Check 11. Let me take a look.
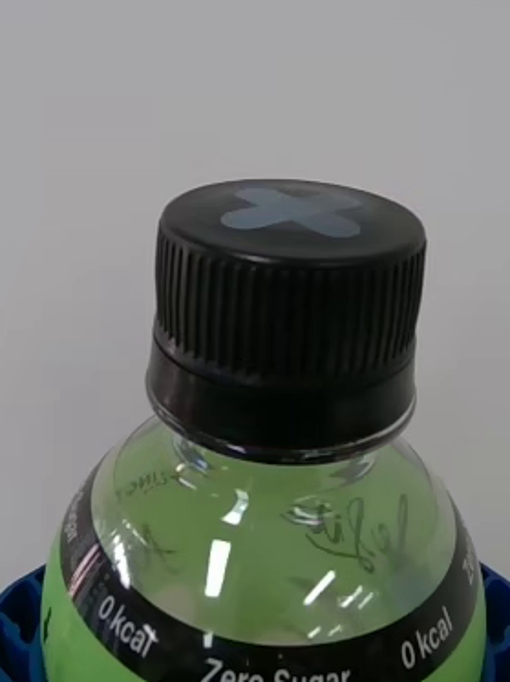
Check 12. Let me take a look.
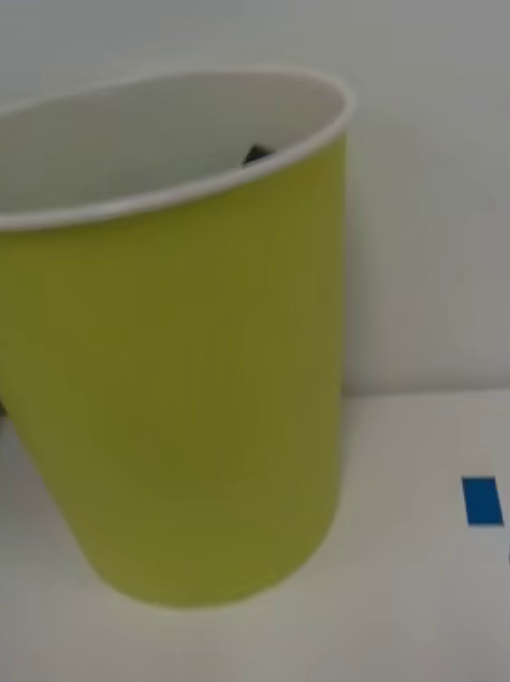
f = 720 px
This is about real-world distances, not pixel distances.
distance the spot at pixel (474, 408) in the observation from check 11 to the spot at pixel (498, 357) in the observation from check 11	24 millimeters.
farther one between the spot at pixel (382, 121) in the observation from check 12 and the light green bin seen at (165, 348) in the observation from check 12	The spot at pixel (382, 121) in the observation from check 12.
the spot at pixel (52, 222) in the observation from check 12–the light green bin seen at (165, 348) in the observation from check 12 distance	65 millimeters.
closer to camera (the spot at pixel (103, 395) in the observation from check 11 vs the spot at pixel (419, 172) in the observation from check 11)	The spot at pixel (419, 172) in the observation from check 11.
